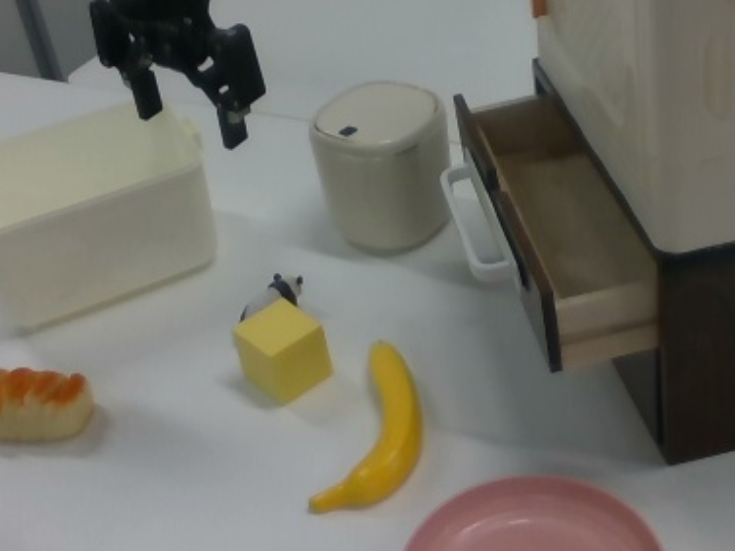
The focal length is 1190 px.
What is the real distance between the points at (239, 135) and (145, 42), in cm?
9.9
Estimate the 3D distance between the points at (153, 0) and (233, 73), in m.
0.076
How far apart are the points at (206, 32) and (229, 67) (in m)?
0.034
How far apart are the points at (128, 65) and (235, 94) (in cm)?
11.3
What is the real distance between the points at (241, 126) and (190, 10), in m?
0.101
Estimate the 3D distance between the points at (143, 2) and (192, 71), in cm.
6.5
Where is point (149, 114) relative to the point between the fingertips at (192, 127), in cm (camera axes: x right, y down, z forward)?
-3.8, -1.2, 1.7
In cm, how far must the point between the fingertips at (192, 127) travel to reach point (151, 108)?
4.4
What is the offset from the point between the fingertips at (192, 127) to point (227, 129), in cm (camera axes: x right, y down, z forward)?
3.5, 0.4, -4.0
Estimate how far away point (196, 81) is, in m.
0.887
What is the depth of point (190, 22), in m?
0.866
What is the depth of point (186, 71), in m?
0.887
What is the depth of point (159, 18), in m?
0.852
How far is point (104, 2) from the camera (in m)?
0.917
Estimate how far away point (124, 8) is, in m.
0.853
